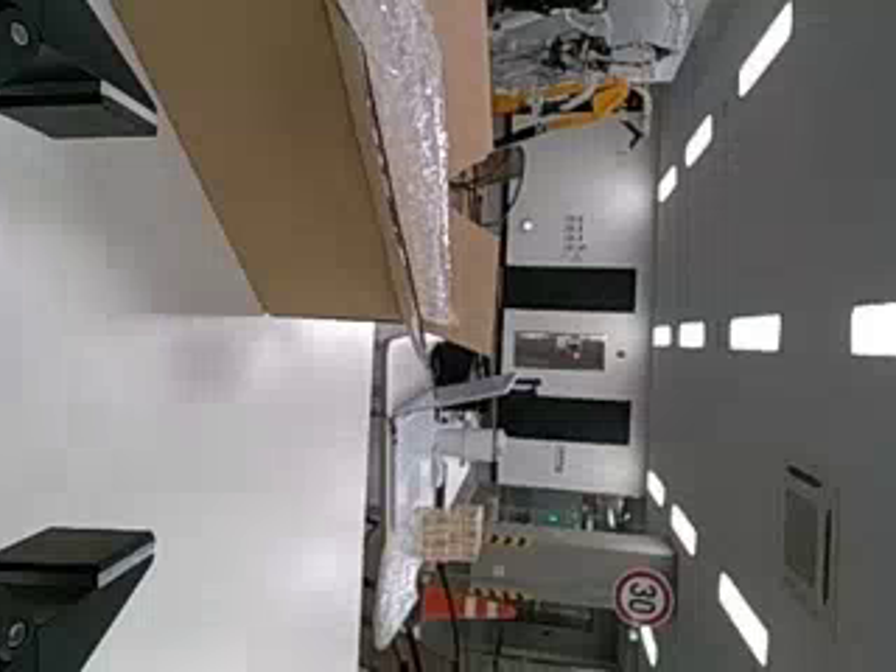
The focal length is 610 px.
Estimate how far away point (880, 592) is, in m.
3.096
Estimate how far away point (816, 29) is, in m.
4.251
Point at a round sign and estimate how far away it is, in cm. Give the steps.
Location: (645, 597)
Endpoints: (617, 597), (673, 597)
Size in the image = 673 - 617 = 56 px
Physical size ≈ 42.6 cm
Depth = focal length × physical size / size in the image = 610 × 42.6 / 56 = 464.0 cm
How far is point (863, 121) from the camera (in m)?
3.533
